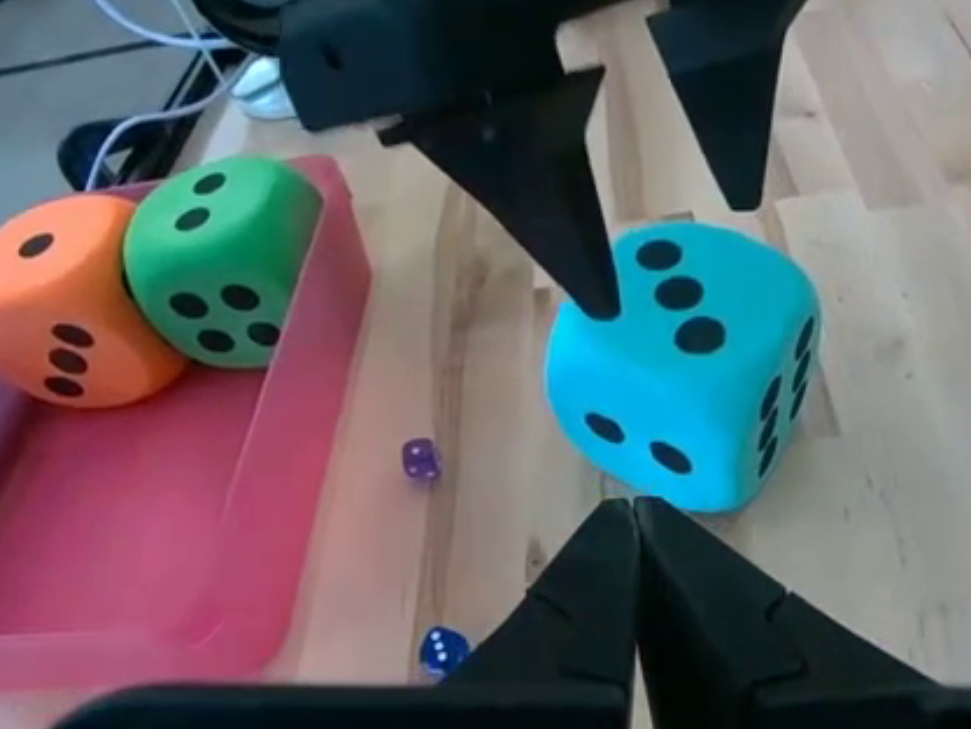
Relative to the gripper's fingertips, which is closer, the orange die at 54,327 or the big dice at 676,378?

the big dice

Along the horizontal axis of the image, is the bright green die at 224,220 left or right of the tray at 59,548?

right

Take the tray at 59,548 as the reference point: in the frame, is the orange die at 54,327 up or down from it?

up

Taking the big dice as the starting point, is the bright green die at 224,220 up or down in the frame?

up

